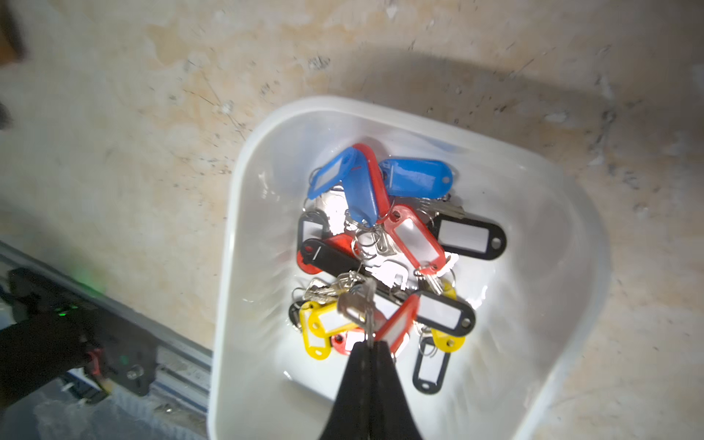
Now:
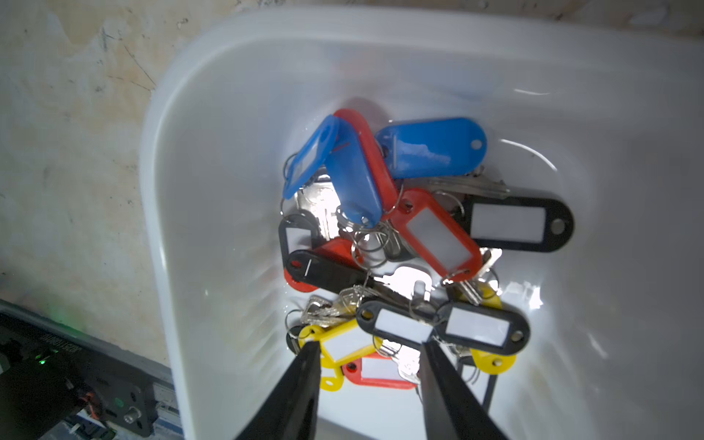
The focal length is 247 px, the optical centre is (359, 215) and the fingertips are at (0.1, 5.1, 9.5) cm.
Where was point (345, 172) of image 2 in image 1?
[355, 186]
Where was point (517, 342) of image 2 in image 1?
[466, 328]
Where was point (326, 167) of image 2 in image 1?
[341, 181]
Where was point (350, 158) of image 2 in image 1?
[360, 177]
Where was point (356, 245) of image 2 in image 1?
[355, 240]
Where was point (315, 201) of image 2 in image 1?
[328, 204]
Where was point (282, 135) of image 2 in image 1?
[313, 154]
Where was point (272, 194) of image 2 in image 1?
[298, 195]
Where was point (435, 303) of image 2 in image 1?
[408, 291]
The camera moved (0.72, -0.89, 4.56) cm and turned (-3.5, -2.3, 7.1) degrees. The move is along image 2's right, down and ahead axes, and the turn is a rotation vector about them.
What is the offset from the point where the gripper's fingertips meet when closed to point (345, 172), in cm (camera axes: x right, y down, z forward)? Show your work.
Match in image 1: (355, 186)
Lens distortion: small, but non-square pixels can throw off triangulation
Depth ≈ 10.5 cm
Right of the camera = (x - centre x) * depth / focal length = (345 - 359) * 10.5 / 247 = -0.6 cm
Down from the camera = (y - centre y) * depth / focal length = (172 - 215) * 10.5 / 247 = -1.8 cm
Offset = (right, down, depth) - fingertips = (-0.6, -1.8, 10.5) - (0.1, 5.1, 9.5) = (-0.7, -6.9, 1.0) cm
Between the fingers? no
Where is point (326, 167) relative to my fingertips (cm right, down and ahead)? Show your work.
Match in image 1: (341, 181)
Lens distortion: small
Corrected for the turn = (341, 181) rotated by (3.5, 2.3, -7.1) degrees = (346, 168)
Shift in x = 346 - 326 = 20 px
Pixels from centre = 346 - 359 = -13 px
Depth = (focal length * move right - pixels from centre * move ahead) / shift = (247 * 0.72 - (-13) * 4.56) / 20 = (177.84 - (-59.28)) / 20 = 237.12 / 20 = 11.9 cm
Right of the camera = (x - centre x) * depth / focal length = (326 - 359) * 11.9 / 247 = -1.6 cm
Down from the camera = (y - centre y) * depth / focal length = (167 - 215) * 11.9 / 247 = -2.3 cm
Offset = (right, down, depth) - fingertips = (-1.6, -2.3, 11.9) - (0.1, 5.1, 9.5) = (-1.7, -7.4, 2.4) cm
Between the fingers? no
